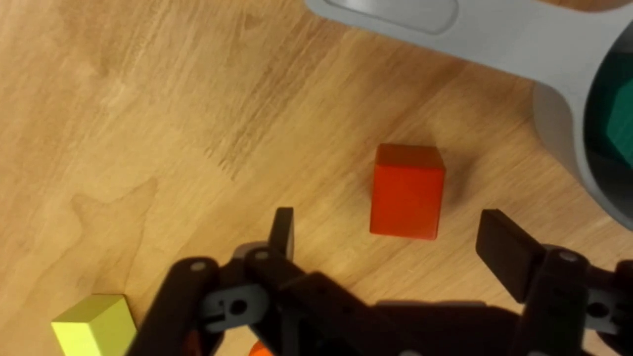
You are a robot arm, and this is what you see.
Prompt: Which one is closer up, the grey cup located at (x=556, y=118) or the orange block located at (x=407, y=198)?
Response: grey cup

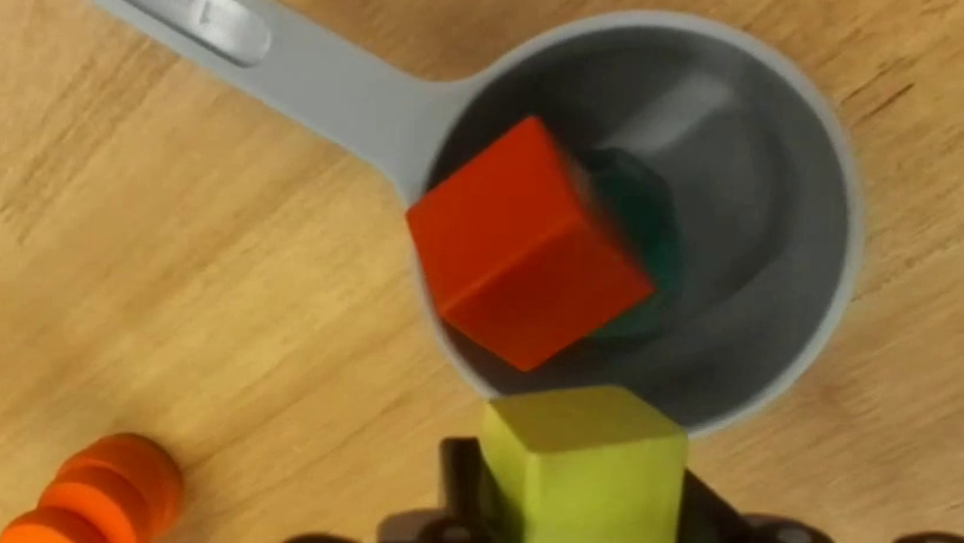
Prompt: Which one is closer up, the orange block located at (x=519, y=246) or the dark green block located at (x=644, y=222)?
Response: orange block

